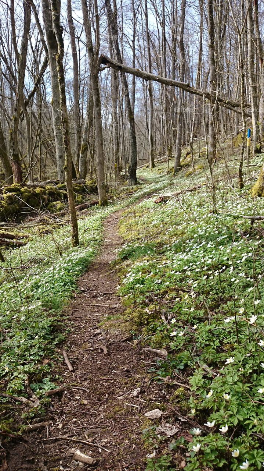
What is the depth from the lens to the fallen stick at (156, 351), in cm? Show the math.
Edge pixels: (142, 347), (167, 355)
True size parallel to the image plane ~ 31.0 cm
Size in pixels = sqrt((167 - 142)**2 + (355 - 347)**2) = 26 px
Focal length ~ 270 px
Distance from the camera = focal length * true size / size in pixels = 270 * 31.0 / 26 = 321.9 cm
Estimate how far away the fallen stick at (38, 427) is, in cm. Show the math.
Edge pixels: (24, 429), (52, 423)
True size parallel to the image plane ~ 26.1 cm
Size in pixels = sqrt((52 - 24)**2 + (429 - 423)**2) = 29 px
Distance from the camera = focal length * true size / size in pixels = 270 * 26.1 / 29 = 243.0 cm
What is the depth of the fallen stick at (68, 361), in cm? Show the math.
Edge pixels: (63, 351), (72, 372)
True size parallel to the image plane ~ 28.0 cm
Size in pixels = sqrt((72 - 63)**2 + (372 - 351)**2) = 23 px
Distance from the camera = focal length * true size / size in pixels = 270 * 28.0 / 23 = 328.7 cm
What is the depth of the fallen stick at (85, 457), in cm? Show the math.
Edge pixels: (73, 453), (94, 464)
True size parallel to the image plane ~ 19.3 cm
Size in pixels = sqrt((94 - 73)**2 + (464 - 453)**2) = 24 px
Distance from the camera = focal length * true size / size in pixels = 270 * 19.3 / 24 = 217.1 cm
